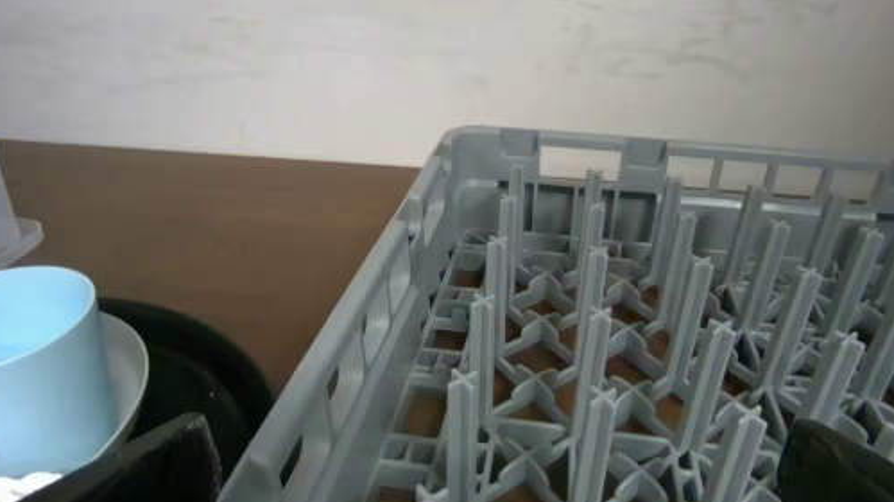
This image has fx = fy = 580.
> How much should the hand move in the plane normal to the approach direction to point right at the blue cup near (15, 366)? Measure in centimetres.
It's 17.2 cm left and 5.9 cm down.
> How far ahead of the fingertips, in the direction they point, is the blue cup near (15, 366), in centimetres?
Still 9.6 cm.
